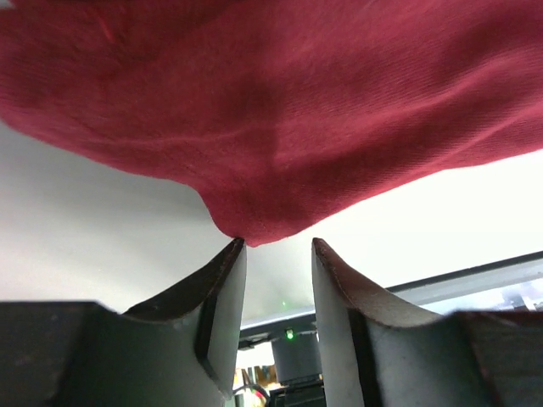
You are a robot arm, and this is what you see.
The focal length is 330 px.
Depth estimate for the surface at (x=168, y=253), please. 18.4 cm
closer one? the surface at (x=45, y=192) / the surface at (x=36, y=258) the surface at (x=45, y=192)
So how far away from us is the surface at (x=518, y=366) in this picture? 2.9 cm
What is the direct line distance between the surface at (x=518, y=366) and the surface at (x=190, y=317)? 5.1 cm
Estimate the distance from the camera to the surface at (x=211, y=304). 7.8 cm
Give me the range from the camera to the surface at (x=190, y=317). 6.3 cm
